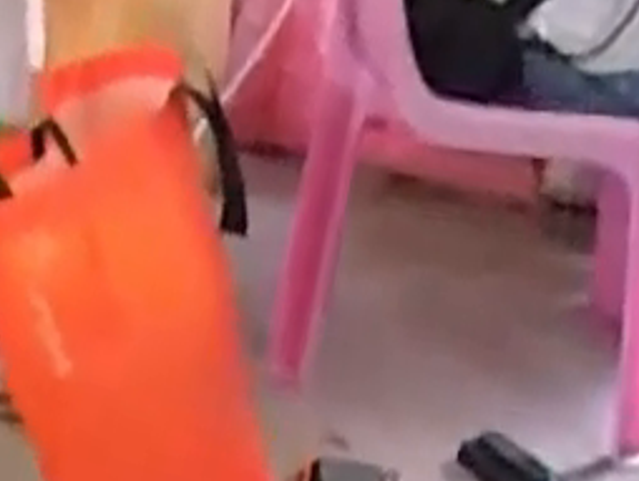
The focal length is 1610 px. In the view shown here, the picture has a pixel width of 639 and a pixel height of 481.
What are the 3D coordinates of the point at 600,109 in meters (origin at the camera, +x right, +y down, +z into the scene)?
(0.233, -0.109, 1.349)

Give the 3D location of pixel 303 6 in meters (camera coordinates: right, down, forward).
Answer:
(-0.019, -0.275, 1.881)

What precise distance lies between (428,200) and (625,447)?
1.705 feet

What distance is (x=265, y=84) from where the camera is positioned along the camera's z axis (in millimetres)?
1998

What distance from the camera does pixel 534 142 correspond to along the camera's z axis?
135.8 cm

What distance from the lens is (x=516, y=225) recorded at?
1852 mm

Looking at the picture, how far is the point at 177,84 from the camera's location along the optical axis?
49.61 inches

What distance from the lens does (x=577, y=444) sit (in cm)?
153.0

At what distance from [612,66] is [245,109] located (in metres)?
0.829

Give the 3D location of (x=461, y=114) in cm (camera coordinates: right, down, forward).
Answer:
(12.0, -10.7, 137.0)

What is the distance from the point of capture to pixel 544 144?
53.37 inches

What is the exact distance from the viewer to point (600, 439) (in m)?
1.516

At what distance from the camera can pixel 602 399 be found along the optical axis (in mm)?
1519

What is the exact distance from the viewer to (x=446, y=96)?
1.425 m

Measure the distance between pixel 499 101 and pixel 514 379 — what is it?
1.029ft
